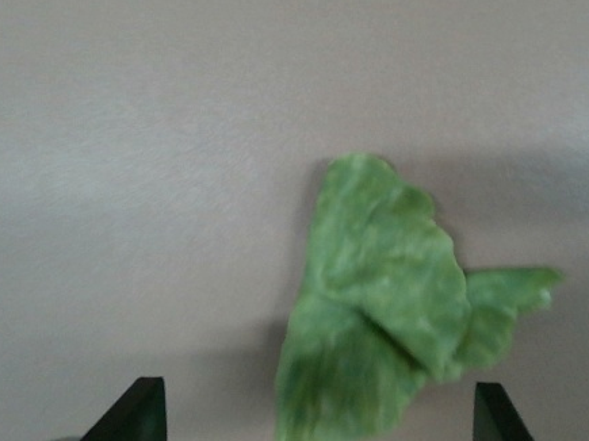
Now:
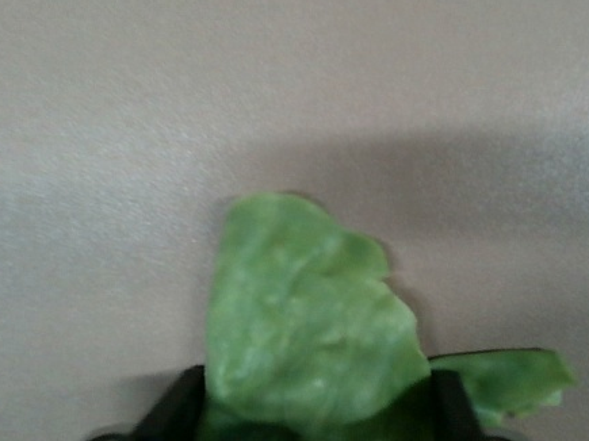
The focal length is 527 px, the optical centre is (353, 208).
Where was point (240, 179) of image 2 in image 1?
[323, 140]
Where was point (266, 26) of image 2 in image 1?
[343, 33]
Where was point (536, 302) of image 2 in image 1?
[531, 231]
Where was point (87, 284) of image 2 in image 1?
[216, 212]
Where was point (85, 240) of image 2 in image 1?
[216, 181]
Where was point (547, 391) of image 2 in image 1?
[537, 292]
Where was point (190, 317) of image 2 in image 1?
[287, 236]
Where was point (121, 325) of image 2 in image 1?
[239, 241]
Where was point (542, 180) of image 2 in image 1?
[536, 144]
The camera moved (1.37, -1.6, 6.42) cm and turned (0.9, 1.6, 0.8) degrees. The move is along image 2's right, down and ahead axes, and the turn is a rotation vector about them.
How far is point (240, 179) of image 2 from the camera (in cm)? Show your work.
Match in image 1: (323, 140)
Lens distortion: small
Corrected for the turn = (323, 140) rotated by (-0.9, -1.6, -0.8) degrees = (307, 149)
Shift in x = 307 - 240 = 67 px
Pixels from centre = 307 - 353 = -46 px
Depth = (focal length * move right - pixels from centre * move ahead) / shift = (527 * 1.37 - (-46) * 6.42) / 67 = (721.99 - (-295.32)) / 67 = 1017.31 / 67 = 15.2 cm
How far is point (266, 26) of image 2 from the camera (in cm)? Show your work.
Match in image 1: (343, 33)
Lens distortion: small
Corrected for the turn = (343, 33) rotated by (-0.9, -1.6, -0.8) degrees = (326, 42)
Shift in x = 326 - 266 = 60 px
Pixels from centre = 326 - 353 = -27 px
Depth = (focal length * move right - pixels from centre * move ahead) / shift = (527 * 1.37 - (-27) * 6.42) / 60 = (721.99 - (-173.34)) / 60 = 895.33 / 60 = 14.9 cm
